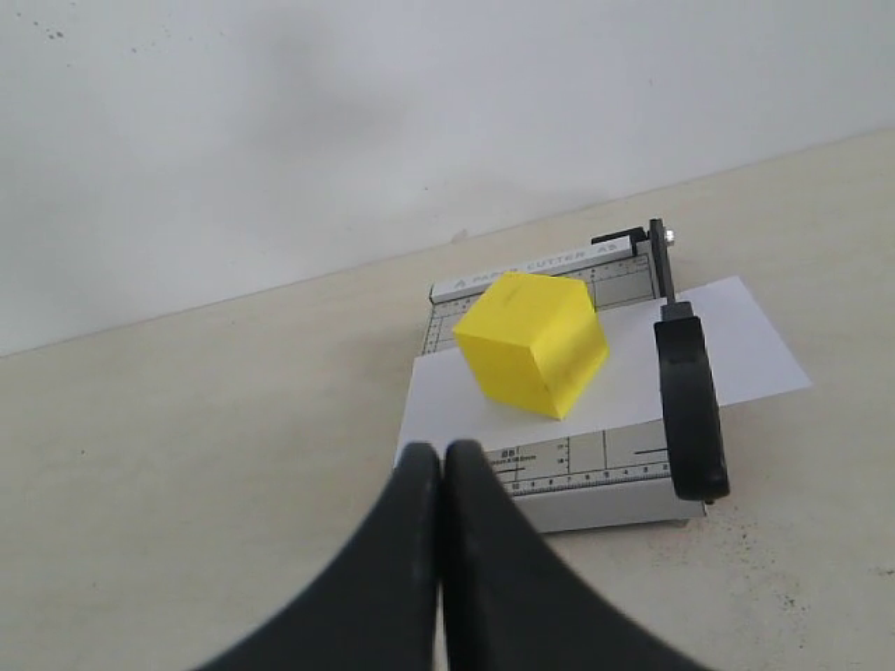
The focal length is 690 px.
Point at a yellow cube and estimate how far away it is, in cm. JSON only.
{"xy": [533, 343], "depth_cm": 37.7}
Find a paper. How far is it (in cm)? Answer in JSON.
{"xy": [753, 364], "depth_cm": 42.6}
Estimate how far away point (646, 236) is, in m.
0.518
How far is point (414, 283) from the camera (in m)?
0.680
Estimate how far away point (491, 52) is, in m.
0.579
